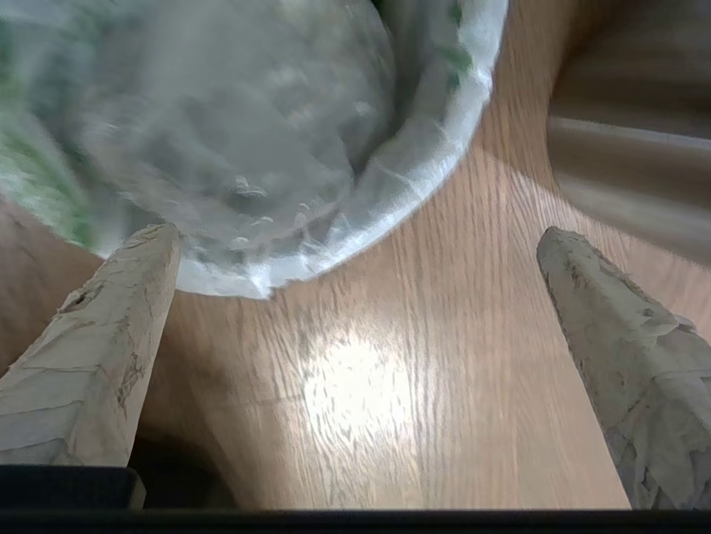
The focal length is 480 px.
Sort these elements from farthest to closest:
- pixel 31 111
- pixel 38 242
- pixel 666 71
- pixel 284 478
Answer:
pixel 284 478 → pixel 38 242 → pixel 666 71 → pixel 31 111

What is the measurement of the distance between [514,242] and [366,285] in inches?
6.64

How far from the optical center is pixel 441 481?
642 mm

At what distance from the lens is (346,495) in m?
0.646

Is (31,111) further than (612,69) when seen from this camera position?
No

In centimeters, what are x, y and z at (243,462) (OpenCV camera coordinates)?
(-14.9, 25.9, 61.9)

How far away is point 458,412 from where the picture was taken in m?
0.605

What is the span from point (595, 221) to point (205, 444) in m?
0.541

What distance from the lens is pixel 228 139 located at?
0.195 m

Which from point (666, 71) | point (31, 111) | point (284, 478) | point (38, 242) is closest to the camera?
point (31, 111)

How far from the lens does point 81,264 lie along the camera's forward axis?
506 millimetres

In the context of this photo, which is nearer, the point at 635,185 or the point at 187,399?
the point at 635,185

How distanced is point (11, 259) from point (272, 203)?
1.510 ft

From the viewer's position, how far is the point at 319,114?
20.5 cm

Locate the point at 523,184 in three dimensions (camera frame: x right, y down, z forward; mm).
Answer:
(176, -87, 516)

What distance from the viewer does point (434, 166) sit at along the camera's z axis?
189 mm

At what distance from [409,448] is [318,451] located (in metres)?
0.118

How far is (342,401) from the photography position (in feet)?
1.942

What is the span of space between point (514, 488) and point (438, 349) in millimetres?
242

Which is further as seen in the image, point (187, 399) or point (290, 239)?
point (187, 399)

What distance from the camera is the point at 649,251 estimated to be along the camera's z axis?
1.816ft

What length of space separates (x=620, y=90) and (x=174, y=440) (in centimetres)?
61.6

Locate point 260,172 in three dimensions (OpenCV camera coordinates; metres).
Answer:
(-0.040, -0.040, 0.198)
